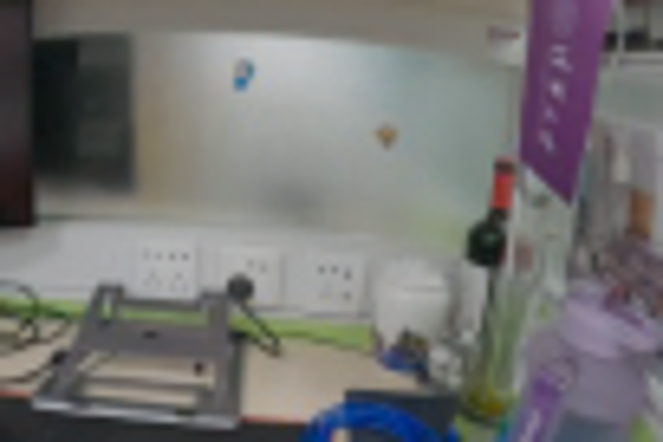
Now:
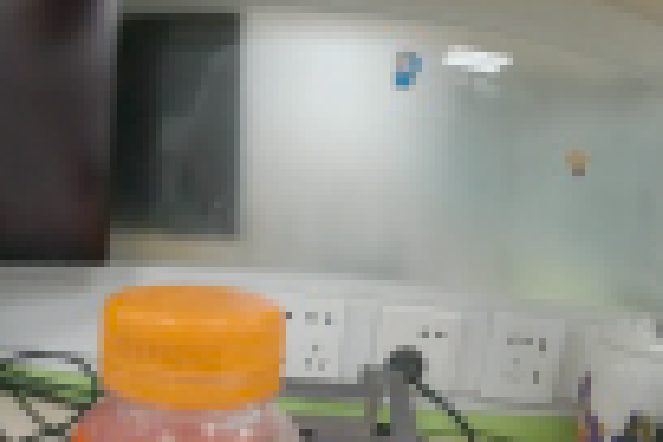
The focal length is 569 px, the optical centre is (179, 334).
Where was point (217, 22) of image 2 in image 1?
[111, 41]
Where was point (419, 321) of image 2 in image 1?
[247, 257]
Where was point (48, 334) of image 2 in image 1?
[4, 269]
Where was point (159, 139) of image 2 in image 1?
[68, 134]
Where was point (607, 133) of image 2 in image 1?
[421, 109]
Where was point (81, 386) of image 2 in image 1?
[25, 306]
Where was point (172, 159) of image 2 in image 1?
[77, 148]
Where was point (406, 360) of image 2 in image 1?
[239, 284]
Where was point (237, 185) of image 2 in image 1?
[122, 164]
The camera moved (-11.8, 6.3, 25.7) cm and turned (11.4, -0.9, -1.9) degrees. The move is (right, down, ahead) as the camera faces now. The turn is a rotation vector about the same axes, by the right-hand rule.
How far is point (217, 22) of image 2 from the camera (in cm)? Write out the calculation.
In image 1: (111, 41)
Lens distortion: too large to triangulate
Depth by eye ≈ 50.0 cm
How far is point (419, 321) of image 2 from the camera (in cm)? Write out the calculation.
In image 1: (247, 257)
Lens distortion: too large to triangulate
Depth by eye ≈ 49.9 cm
